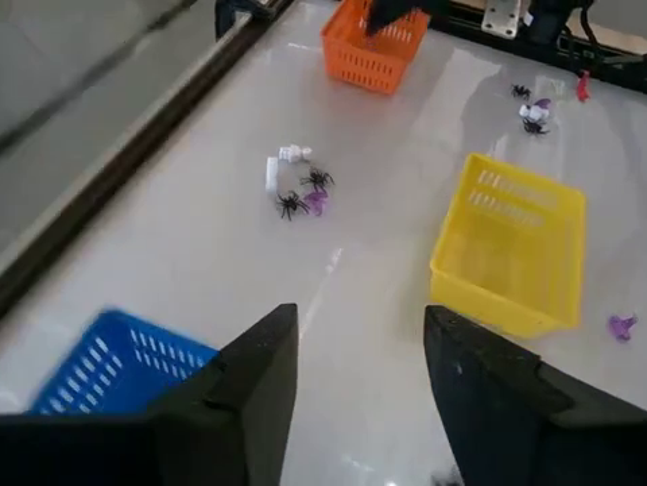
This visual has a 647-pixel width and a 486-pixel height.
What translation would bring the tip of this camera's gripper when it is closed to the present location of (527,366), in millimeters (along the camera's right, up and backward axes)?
(24, 0, 37)

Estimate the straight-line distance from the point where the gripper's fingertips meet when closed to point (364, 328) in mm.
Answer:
253

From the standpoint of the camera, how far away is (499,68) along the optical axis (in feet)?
2.00

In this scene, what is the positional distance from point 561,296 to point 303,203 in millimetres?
237

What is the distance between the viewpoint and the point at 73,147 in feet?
5.29

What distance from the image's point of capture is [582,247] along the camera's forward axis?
0.36 m

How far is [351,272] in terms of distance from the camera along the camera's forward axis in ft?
1.27

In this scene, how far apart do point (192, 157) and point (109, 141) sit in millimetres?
1424

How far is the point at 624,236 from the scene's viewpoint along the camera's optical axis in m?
0.45

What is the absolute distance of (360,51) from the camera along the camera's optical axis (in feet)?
1.65

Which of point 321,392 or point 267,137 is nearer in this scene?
point 321,392

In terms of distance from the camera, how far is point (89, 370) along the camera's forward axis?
0.28 metres

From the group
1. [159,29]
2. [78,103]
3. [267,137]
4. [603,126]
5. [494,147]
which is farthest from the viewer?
[159,29]

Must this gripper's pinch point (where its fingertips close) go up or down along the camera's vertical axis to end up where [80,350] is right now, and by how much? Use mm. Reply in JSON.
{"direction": "down", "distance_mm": 46}

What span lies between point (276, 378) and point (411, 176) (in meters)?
0.41

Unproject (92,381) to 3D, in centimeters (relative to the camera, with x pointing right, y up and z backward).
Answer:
(-15.1, -9.0, -28.1)

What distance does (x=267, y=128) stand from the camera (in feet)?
1.58

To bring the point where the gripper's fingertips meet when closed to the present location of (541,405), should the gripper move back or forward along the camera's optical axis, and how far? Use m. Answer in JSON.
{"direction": "back", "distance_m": 0.049}

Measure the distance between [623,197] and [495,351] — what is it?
511 millimetres

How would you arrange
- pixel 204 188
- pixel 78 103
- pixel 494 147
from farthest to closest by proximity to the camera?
pixel 78 103 > pixel 494 147 > pixel 204 188

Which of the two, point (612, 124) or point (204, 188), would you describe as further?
point (612, 124)

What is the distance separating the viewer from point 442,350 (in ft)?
0.30

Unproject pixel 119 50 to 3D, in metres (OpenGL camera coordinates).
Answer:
(-0.945, 0.889, -2.012)

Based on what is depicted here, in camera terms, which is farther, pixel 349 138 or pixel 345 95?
pixel 345 95

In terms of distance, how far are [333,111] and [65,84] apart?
5.861 feet

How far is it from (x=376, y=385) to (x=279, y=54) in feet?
1.44

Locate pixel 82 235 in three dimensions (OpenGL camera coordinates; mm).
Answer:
(-208, 6, -376)
